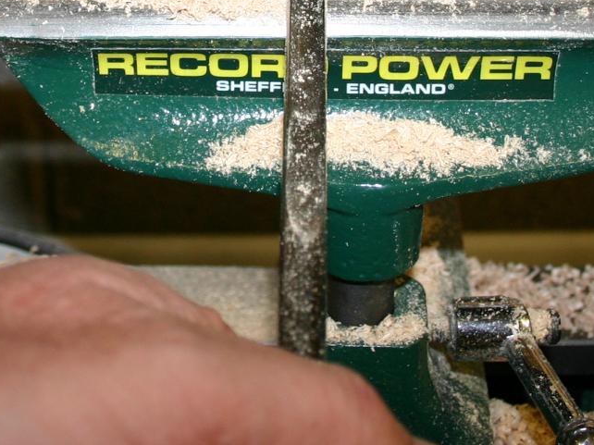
Q: Estimate how far the green metal casting at column 366, row 203 lies from the metal tool shaft at column 303, row 165 in the physical scene. (in cm)
A: 5.0
Q: What distance is the green metal casting at column 366, row 203 from the camera at in cm?
A: 58.4
Q: I'd like the distance from the camera to the record power logo label. (in cm)
A: 58.2
Q: Between the record power logo label at column 340, row 75 and pixel column 398, row 23, what's the distance in cm?
A: 3.0
Q: Find the depth of the metal tool shaft. (in cm)
A: 54.5
Q: I want to know how far pixel column 398, row 23 is from the camera. (in cm)
A: 57.2
Q: Give an estimate of the distance between pixel column 577, row 49 and pixel column 566, row 77. (in cm)
A: 1.2
